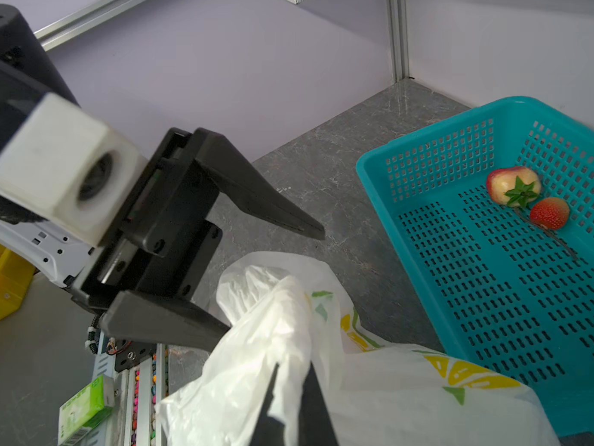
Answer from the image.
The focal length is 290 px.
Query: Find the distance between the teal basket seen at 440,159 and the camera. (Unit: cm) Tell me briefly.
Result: From the lens, the teal basket seen at 440,159 is about 46.1 cm away.
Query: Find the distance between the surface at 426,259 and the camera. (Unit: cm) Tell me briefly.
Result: From the lens, the surface at 426,259 is about 42.5 cm away.
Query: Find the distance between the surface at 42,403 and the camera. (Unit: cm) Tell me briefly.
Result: From the lens, the surface at 42,403 is about 49.1 cm away.
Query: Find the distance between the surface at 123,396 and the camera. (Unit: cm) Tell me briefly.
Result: From the lens, the surface at 123,396 is about 45.3 cm away.
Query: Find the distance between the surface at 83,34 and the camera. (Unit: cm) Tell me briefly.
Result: From the lens, the surface at 83,34 is about 51.5 cm away.
